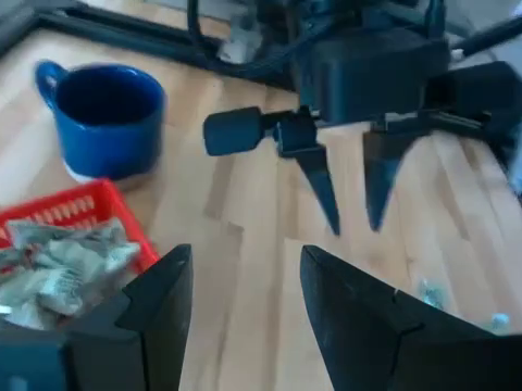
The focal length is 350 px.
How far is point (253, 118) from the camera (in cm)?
22.8
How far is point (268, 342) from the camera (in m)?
0.288
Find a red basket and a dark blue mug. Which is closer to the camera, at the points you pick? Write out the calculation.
Red basket: pixel (84, 205), depth ≈ 30.0 cm
Dark blue mug: pixel (102, 98), depth ≈ 37.3 cm
Comparison: 30.0 < 37.3
Closer to the camera: red basket
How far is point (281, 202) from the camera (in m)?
0.393
